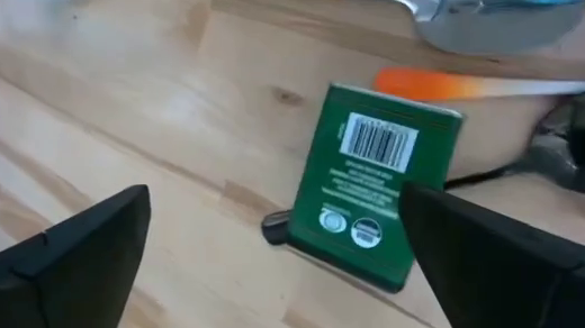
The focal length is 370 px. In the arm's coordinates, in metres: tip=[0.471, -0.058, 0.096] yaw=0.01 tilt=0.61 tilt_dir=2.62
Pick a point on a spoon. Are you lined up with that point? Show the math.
Spoon: at (500, 5)
Going straight down, the gripper lands at: (349, 174)
Gap right in the image: about 0.056 m
Gap up in the image: about 0.070 m
Image right, in the arm's axes = (cos(yaw), sin(yaw)) = (cos(0.01), sin(0.01)) = (1.000, 0.010)
Image up, in the arm's axes = (-sin(yaw), cos(yaw)) = (-0.010, 1.000)
Move = gap right * image right + gap up * image up = 0.056 * (1.000, 0.010) + 0.070 * (-0.010, 1.000) = (0.055, 0.071) m
Target = tip + move = (0.471, -0.058) + (0.055, 0.071) = (0.526, 0.013) m
Length of the move = sqrt(0.055^2 + 0.071^2) = 0.090 m
Lined up (within 0.02 m)? 0.090 >= 0.02, so no
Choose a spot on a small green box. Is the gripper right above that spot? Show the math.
Small green box: at (384, 138)
Going straight down, the gripper lands at: (349, 174)
Gap right in the image: about 0.015 m
Gap up in the image: about 0.017 m
Image right, in the arm's axes = (cos(yaw), sin(yaw)) = (cos(0.01), sin(0.01)) = (1.000, 0.010)
Image up, in the arm's axes = (-sin(yaw), cos(yaw)) = (-0.010, 1.000)
Move = gap right * image right + gap up * image up = 0.015 * (1.000, 0.010) + 0.017 * (-0.010, 1.000) = (0.015, 0.017) m
Target = tip + move = (0.471, -0.058) + (0.015, 0.017) = (0.486, -0.041) m
Length of the move = sqrt(0.015^2 + 0.017^2) = 0.023 m
Lined up (within 0.02 m)? 0.023 >= 0.02, so no
